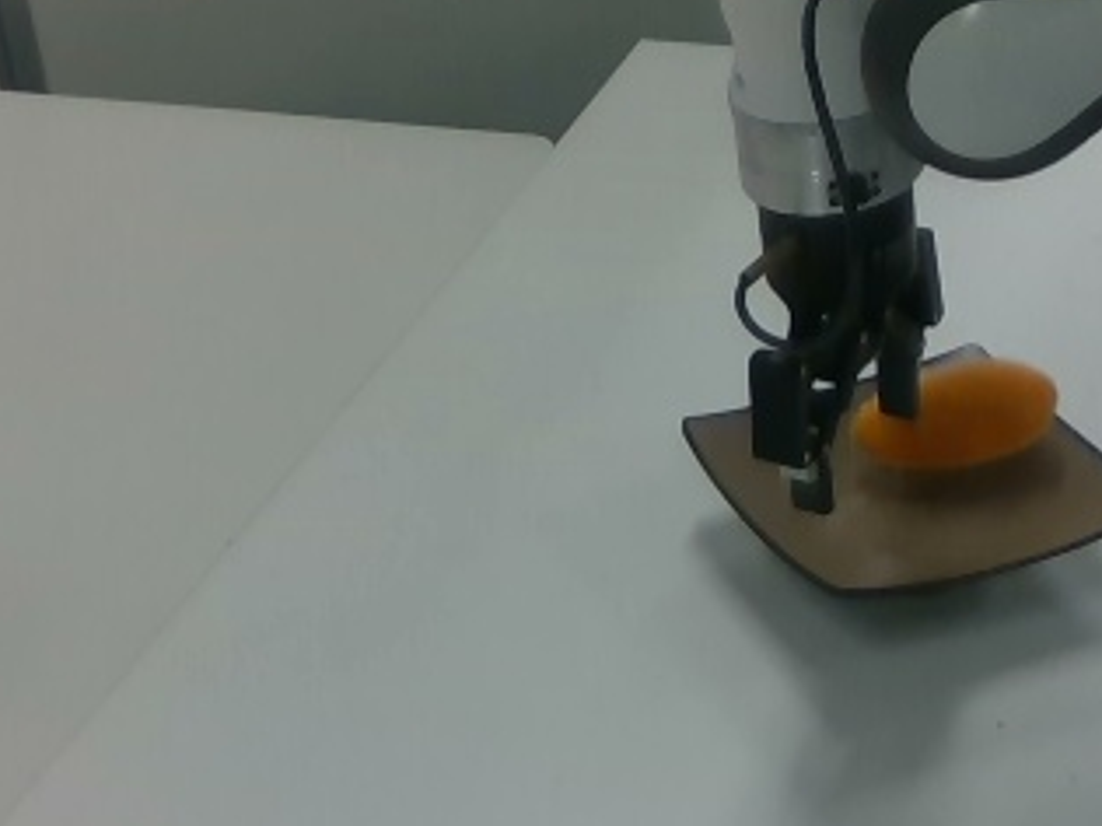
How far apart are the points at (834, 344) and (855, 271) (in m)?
0.045
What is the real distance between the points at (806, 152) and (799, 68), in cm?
4.0
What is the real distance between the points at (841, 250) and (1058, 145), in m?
0.162
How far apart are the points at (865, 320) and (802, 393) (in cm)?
6.4
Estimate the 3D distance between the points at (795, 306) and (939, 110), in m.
0.199
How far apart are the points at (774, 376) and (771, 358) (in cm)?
0.9
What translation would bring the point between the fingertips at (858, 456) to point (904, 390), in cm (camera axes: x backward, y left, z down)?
-1.1, -2.6, -3.6
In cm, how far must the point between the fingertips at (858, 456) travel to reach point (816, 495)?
5.5
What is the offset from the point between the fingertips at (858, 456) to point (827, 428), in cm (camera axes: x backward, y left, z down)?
6.4, 2.6, -0.9
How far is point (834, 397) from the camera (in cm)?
105.9
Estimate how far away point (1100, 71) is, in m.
0.833
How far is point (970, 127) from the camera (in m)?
0.850
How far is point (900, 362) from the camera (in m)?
1.130
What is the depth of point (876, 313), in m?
1.071
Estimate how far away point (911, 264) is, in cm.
103.4
